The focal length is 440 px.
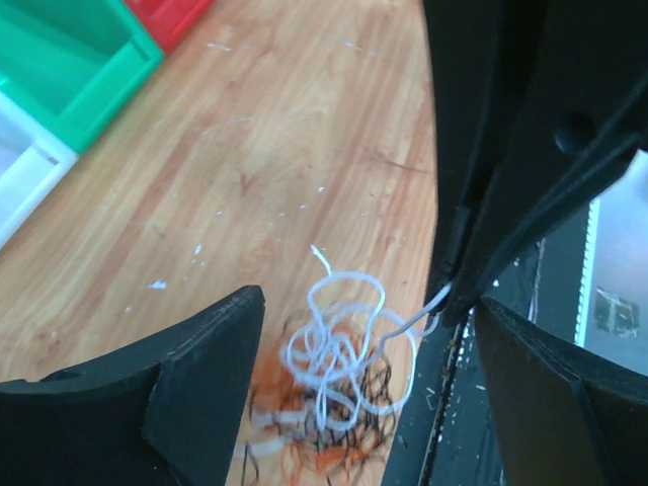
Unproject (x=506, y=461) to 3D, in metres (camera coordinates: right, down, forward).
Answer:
(0.047, 0.057, 0.108)

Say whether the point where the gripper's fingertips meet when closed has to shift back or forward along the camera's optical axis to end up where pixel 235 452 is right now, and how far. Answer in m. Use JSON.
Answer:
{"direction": "forward", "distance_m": 0.186}

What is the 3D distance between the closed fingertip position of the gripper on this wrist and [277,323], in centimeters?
23.6

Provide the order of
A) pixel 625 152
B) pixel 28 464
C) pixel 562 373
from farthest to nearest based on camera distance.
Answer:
pixel 625 152, pixel 562 373, pixel 28 464

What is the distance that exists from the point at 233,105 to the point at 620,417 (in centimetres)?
43.3

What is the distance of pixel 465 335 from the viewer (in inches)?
15.81

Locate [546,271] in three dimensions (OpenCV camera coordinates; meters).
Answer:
(0.234, 0.030, 0.437)

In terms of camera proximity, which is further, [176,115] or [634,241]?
[634,241]

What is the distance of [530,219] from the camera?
0.105 meters

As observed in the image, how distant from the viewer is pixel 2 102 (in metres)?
0.320

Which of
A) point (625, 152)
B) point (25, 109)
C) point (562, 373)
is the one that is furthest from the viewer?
point (25, 109)

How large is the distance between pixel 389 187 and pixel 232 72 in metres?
0.196

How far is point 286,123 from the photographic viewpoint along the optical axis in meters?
0.444

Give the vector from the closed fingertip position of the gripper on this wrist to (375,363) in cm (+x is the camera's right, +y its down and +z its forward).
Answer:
(3.0, 8.5, 22.6)

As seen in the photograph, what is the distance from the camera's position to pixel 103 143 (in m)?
0.401

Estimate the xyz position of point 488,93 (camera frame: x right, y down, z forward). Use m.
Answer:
(0.035, -0.032, 0.090)

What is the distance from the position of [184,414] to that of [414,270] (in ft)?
1.118

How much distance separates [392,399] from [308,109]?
0.294 metres

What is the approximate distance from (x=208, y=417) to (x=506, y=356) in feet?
0.247

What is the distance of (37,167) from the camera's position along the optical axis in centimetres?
34.3

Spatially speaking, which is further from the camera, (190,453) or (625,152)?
(625,152)

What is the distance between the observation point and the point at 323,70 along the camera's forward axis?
476 mm

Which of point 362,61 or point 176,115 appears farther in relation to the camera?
point 362,61

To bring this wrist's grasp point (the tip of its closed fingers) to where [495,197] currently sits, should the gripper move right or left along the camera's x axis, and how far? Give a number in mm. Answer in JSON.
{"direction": "right", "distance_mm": 27}

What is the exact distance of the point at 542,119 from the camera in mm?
85

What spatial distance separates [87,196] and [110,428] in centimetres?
36.0

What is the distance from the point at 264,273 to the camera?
0.386m
